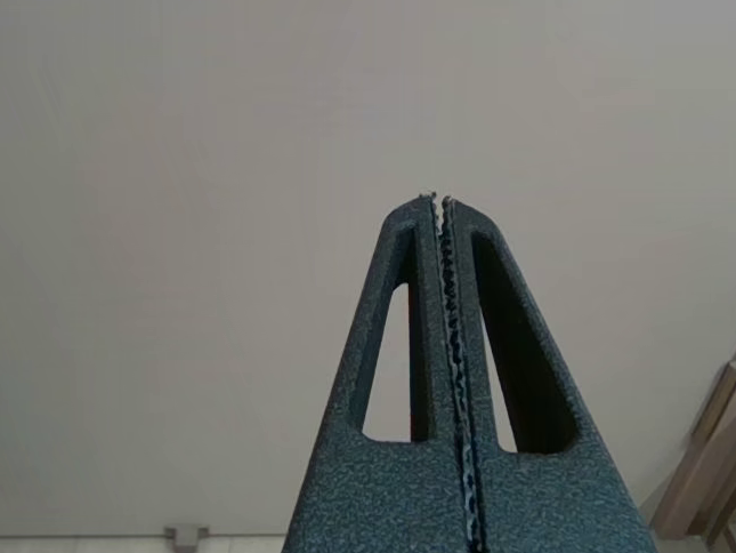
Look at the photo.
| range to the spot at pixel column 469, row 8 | 543 mm |
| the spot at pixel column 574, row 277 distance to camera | 708 mm |
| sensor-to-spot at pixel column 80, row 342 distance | 741 mm |
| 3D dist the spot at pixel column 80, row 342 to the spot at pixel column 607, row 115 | 542 mm |
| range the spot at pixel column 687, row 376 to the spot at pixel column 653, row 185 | 265 mm |
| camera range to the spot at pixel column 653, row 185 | 645 mm |
